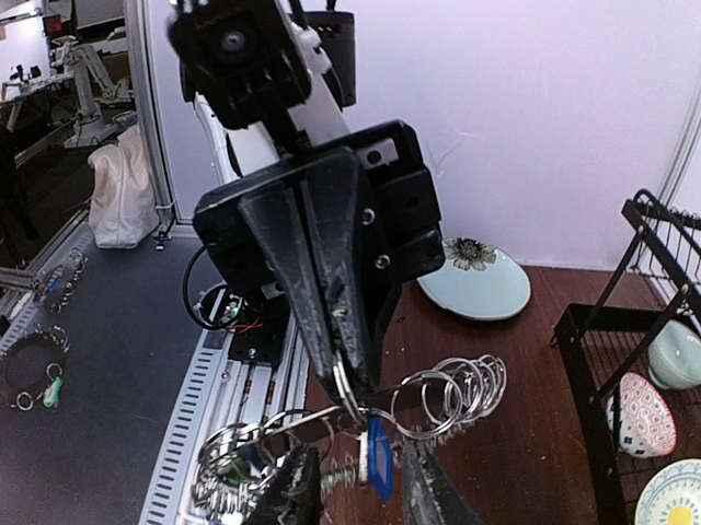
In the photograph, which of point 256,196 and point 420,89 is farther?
point 420,89

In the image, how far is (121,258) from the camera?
1.921ft

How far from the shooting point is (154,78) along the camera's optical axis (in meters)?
0.502

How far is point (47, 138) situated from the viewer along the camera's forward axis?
2.693m

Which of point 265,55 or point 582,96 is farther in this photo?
point 582,96

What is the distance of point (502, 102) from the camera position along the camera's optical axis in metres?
0.538

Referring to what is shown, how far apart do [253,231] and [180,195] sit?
61.2 centimetres

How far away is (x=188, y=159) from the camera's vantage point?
60.0 cm

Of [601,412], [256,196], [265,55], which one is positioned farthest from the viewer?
[601,412]

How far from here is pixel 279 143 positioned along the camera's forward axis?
0.141m

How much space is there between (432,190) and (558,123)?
1.787ft

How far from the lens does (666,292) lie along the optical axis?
1.907ft

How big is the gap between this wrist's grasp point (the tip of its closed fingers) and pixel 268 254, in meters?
0.066

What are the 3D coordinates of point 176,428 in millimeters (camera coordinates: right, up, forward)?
(-206, -196, 366)

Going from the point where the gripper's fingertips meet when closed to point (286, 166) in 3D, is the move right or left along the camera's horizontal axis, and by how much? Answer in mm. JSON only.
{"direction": "left", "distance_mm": 29}

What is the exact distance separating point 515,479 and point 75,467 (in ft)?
1.659

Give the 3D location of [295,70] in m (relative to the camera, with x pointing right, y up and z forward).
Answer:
(-0.020, 0.062, 0.110)

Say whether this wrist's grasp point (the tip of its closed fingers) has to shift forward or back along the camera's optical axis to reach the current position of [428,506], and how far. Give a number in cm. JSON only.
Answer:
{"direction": "back", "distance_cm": 3.1}

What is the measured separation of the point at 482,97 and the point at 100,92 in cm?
115.5

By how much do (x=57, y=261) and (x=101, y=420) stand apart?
1.280 feet

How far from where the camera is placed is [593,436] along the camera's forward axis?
34.1 cm

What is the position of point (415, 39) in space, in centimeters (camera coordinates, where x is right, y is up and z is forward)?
(9.1, 33.0, 48.9)

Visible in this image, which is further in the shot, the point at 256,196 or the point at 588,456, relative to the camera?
the point at 588,456

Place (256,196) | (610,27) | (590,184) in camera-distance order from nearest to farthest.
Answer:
(256,196) → (610,27) → (590,184)

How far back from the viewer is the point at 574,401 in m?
0.404

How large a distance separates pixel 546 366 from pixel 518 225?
0.299 meters

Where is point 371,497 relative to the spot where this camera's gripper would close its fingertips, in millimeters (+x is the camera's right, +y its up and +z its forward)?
(15, -190, 236)
